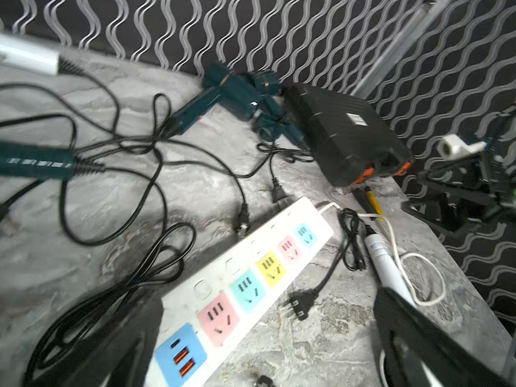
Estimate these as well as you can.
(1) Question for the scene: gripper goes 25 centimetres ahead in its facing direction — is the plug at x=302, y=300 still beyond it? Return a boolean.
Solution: false
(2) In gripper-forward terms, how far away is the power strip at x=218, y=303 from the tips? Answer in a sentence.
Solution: The forward offset of the power strip at x=218, y=303 from the gripper's fingertips along the gripper's pointing direction is 8.9 centimetres.
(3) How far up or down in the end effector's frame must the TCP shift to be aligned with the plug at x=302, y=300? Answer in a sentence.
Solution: The gripper's vertical error to the plug at x=302, y=300, expressed in its own frame, is 18.6 centimetres down.
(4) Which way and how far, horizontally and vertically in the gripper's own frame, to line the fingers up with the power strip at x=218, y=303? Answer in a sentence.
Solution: Aligning the claw with the power strip at x=218, y=303 in the gripper's own frame takes 5.2 centimetres left and 12.8 centimetres down.
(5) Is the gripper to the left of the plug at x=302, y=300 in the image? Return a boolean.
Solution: true
